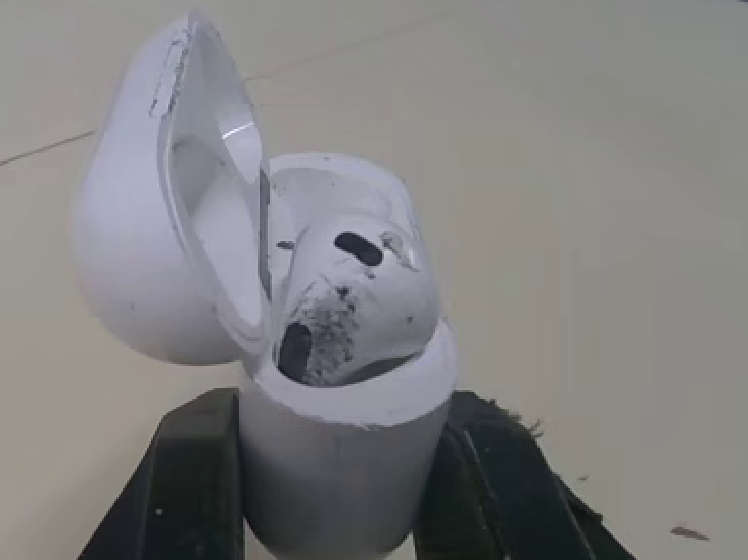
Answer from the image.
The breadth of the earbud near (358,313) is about 1.4 cm.
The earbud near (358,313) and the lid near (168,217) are 1.8 cm apart.
